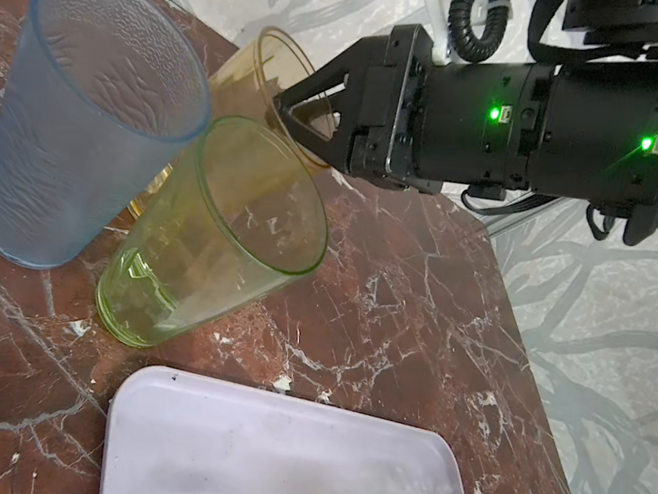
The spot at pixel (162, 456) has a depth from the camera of 10.4 in.
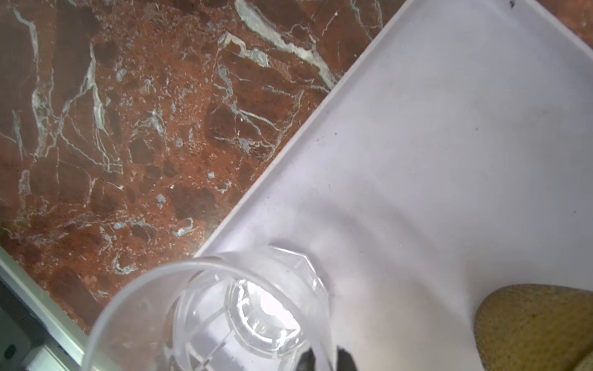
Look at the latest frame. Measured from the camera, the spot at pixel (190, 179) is 7.5 in away.
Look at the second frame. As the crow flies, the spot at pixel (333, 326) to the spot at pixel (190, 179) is 5.0 in.
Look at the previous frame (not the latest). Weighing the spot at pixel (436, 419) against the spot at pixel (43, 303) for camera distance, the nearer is the spot at pixel (43, 303).
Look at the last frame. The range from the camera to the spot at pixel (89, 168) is 8.1 in.
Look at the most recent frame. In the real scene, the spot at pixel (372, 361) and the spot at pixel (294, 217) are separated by 3.7 in, point to point.
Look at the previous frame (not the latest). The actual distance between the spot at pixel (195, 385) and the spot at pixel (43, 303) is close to 4.3 in.
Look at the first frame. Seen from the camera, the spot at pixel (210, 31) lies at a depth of 20.2 in.
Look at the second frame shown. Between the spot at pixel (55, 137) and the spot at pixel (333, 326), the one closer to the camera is the spot at pixel (333, 326).
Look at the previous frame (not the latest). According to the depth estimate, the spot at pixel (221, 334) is 13.8 in from the camera.
